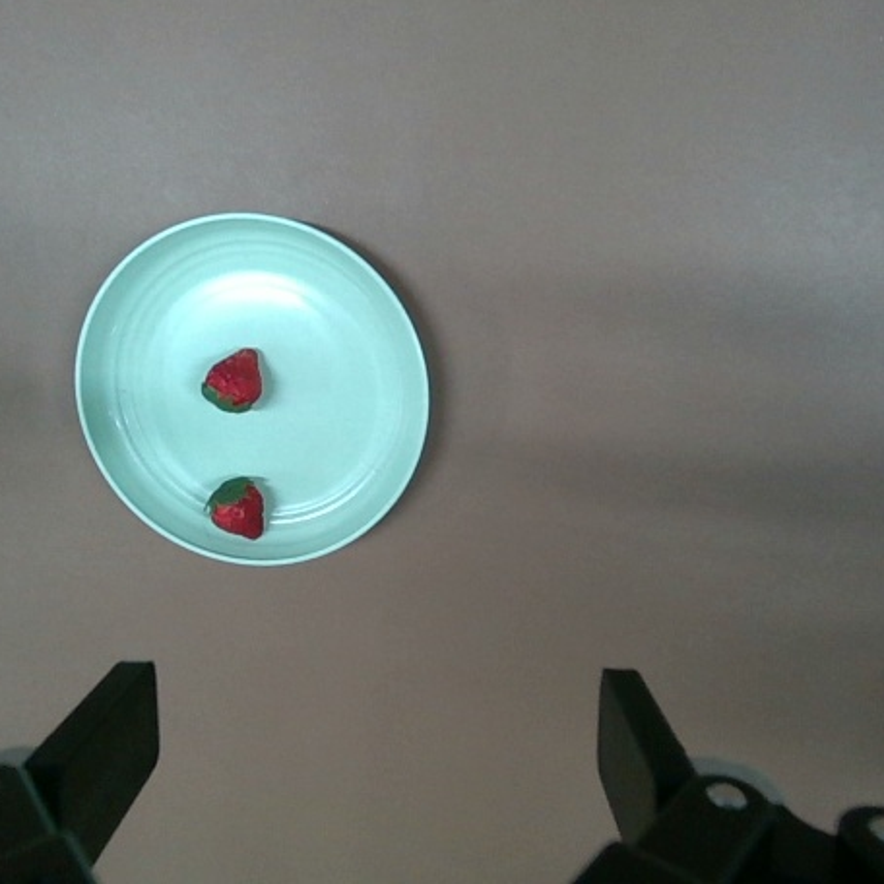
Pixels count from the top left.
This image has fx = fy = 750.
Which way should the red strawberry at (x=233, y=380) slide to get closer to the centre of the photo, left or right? right
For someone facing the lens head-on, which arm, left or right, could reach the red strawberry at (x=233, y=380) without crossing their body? right
